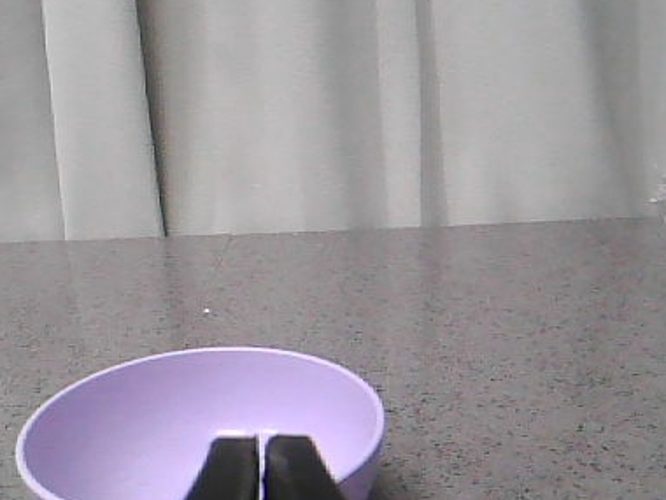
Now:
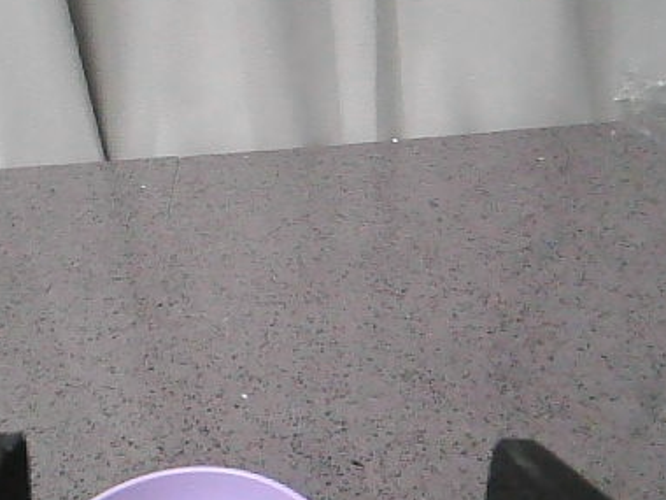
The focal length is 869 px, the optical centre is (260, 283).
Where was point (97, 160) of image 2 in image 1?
[157, 235]
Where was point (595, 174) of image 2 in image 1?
[634, 249]
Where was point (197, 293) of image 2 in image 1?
[241, 312]
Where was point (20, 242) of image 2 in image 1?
[77, 283]
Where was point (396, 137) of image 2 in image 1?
[440, 224]
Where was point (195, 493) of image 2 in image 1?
[226, 370]
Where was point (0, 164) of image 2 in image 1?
[68, 236]
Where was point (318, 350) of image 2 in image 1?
[356, 346]
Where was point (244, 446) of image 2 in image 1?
hidden
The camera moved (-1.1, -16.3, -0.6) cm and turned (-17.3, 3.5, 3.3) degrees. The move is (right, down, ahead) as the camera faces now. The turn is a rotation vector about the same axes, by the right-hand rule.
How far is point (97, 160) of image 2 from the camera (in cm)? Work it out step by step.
Match in image 1: (157, 235)
Lens distortion: small
With the camera's turn undone = (157, 235) rotated by (17.3, -3.5, -3.3) degrees = (83, -35)
Disparity in y = -35 − 160 = -195 px
Pixels from centre = -35 − 283 = -318 px
Depth = (focal length × move down − pixels from centre × move ahead) ÷ disparity = (869 × (-16.3) − (-318) × (-0.6)) ÷ (-195) = (-14164.7 − 190.8) ÷ (-195) = -14355.5 ÷ (-195) = 73.6 cm
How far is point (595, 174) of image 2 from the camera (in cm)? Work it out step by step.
Match in image 1: (634, 249)
Lens distortion: small
With the camera's turn undone = (634, 249) rotated by (17.3, -3.5, -3.3) degrees = (583, -43)
Disparity in y = -43 − 174 = -217 px
Pixels from centre = -43 − 283 = -326 px
Depth = (focal length × move down − pixels from centre × move ahead) ÷ disparity = (869 × (-16.3) − (-326) × (-0.6)) ÷ (-217) = (-14164.7 − 195.6) ÷ (-217) = -14360.3 ÷ (-217) = 66.2 cm
